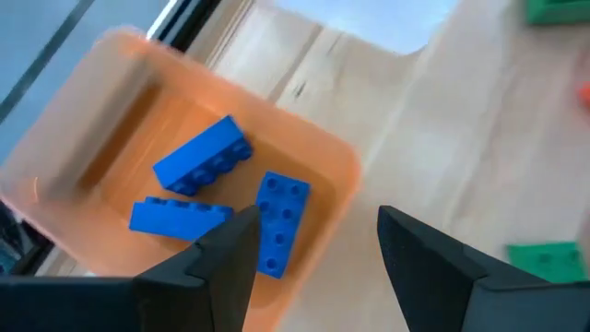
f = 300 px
Input: Left or right of the gripper: the green block at (558,17)?
Output: right
Input: Quick one: fingertip distance to the blue studded plastic brick at (206,158), in centimeters? No need to be exact. Say it as you would aloud.
Output: eleven centimetres
Input: fingertips—the orange bin at (138,100) distance, in centimeters? No need to be exact. Say it as you would aloud.
Output: twenty centimetres
